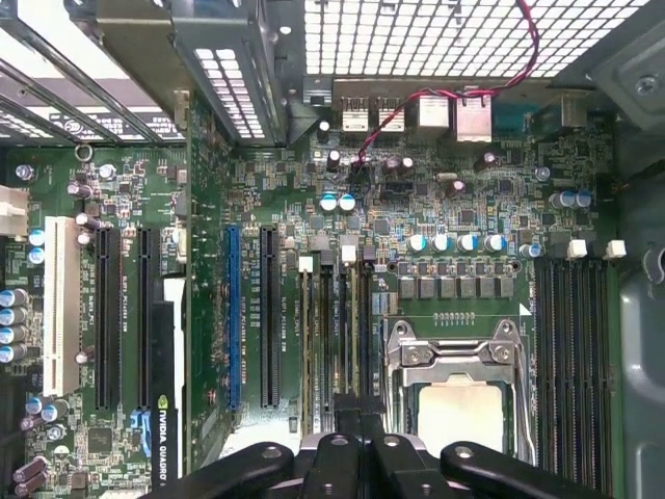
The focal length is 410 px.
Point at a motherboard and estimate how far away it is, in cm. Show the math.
Location: (432, 278)
Edges: (26, 296), (617, 295)
Apparent size = √((617 − 26)² + (296 − 295)²) = 591 px
Physical size ≈ 30.9 cm
Distance = focal length × physical size ÷ apparent size = 410 × 30.9 ÷ 591 = 21.4 cm
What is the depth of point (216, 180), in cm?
17.5
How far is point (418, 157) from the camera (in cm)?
21.8
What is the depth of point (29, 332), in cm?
20.6
